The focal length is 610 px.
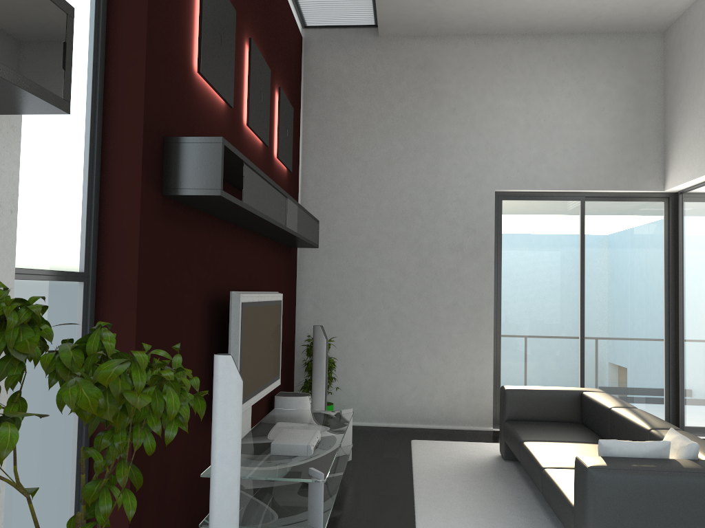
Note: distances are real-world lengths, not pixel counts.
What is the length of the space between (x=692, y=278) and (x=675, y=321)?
1.98 feet

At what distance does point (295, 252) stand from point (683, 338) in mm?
4352

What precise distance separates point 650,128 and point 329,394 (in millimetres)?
4690

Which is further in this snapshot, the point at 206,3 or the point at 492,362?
the point at 492,362

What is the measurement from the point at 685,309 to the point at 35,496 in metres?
6.40

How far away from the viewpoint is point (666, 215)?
6880mm

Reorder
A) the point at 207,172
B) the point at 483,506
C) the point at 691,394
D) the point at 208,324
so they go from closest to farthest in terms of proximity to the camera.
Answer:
the point at 207,172, the point at 208,324, the point at 483,506, the point at 691,394

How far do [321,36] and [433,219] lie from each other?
8.30 feet

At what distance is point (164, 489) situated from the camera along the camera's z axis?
319cm

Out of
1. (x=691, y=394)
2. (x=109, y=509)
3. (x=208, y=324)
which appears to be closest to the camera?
(x=109, y=509)

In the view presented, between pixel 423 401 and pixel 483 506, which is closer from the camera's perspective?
pixel 483 506

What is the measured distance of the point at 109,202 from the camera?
2.86 meters

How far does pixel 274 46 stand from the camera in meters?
5.67

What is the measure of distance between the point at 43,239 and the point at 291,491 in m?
2.52

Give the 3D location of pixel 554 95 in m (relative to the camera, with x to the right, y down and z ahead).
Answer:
(2.29, -1.92, 6.93)

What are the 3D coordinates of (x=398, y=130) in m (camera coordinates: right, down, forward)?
(0.54, -1.54, 7.05)

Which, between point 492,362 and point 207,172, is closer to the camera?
point 207,172

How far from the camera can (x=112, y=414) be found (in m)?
1.02

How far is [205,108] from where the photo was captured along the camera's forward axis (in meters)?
3.75

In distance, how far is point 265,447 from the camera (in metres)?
4.20

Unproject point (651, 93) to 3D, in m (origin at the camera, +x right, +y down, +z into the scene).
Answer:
(3.35, -1.92, 6.84)

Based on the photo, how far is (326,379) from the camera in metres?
6.10

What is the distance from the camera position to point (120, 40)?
2.90 meters
